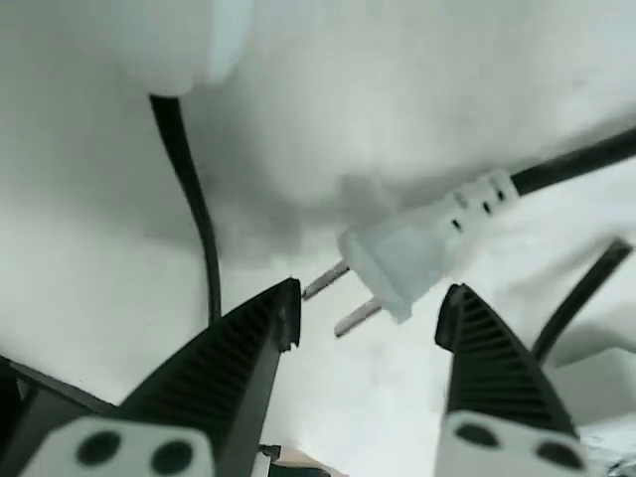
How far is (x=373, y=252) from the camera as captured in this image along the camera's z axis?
105mm

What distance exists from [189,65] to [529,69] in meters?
0.062

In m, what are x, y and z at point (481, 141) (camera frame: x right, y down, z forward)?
(0.031, -0.020, 0.091)

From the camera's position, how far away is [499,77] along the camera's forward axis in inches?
3.20

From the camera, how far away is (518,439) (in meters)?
0.073

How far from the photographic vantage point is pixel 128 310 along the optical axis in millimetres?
147

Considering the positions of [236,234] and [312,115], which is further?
[236,234]

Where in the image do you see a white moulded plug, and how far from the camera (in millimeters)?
(402, 260), 106 millimeters

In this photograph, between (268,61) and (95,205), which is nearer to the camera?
(268,61)

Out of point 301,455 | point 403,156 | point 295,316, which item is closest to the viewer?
point 403,156

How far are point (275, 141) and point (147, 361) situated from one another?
0.393ft

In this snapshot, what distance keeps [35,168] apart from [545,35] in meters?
0.110

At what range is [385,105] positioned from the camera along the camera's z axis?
0.286ft

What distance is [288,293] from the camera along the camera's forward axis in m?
0.121

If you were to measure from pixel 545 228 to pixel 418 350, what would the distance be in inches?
2.56

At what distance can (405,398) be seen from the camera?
0.600 ft

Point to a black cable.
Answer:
[189,189]

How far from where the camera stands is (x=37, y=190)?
11.0 centimetres

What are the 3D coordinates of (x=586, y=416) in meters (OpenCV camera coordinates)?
(0.076, 0.052, 0.132)
